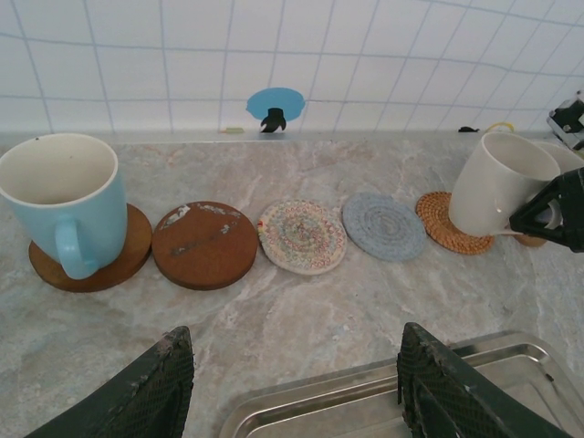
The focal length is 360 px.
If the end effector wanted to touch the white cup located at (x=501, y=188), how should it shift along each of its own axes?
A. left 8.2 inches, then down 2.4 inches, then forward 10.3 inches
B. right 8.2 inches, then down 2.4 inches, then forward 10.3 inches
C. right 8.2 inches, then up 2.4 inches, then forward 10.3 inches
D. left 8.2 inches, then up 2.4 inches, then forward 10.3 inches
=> B.
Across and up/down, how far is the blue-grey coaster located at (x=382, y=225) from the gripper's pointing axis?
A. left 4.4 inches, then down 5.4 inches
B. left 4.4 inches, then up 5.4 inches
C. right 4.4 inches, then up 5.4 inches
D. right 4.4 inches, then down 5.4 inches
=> D.
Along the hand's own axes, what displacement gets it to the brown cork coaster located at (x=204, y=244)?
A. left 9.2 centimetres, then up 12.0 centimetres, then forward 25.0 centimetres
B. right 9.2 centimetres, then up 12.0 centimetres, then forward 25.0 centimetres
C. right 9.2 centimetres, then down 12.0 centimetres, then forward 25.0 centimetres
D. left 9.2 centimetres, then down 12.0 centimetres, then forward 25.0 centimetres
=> D.
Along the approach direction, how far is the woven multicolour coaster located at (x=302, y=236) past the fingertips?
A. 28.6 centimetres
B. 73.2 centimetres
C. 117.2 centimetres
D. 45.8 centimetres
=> A.
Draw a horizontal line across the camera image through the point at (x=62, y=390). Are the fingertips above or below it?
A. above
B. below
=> A.
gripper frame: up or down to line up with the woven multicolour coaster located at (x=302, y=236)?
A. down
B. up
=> A.
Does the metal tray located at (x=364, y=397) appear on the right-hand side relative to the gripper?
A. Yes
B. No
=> A.
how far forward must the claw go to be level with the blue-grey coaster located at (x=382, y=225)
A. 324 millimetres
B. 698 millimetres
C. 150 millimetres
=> A.
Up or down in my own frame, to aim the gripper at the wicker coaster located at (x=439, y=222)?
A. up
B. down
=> B.
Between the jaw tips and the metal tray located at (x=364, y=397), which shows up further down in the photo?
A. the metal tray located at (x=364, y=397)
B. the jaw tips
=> A.
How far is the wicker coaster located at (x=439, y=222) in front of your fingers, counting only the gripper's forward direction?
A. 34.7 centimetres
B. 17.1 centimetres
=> A.
